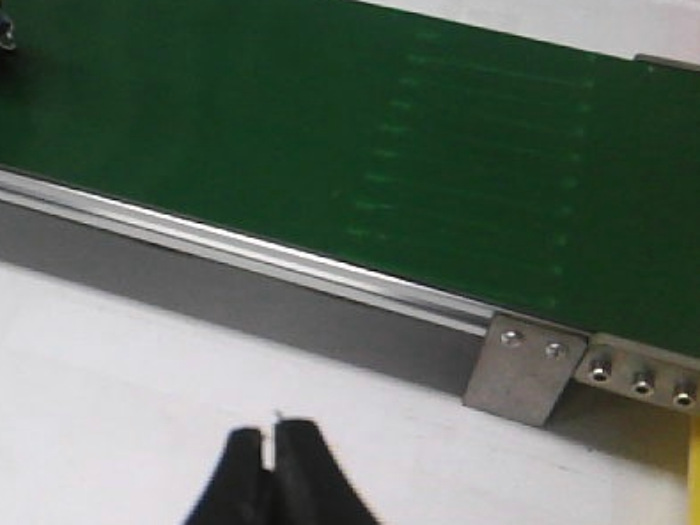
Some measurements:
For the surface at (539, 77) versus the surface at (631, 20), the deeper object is the surface at (631, 20).
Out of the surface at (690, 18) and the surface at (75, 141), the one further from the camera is the surface at (690, 18).
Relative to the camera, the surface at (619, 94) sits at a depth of 387 mm.
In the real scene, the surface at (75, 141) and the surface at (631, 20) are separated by 340 mm, point to point.
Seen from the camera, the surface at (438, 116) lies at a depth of 372 mm.
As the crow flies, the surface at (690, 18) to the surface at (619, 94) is 181 mm.
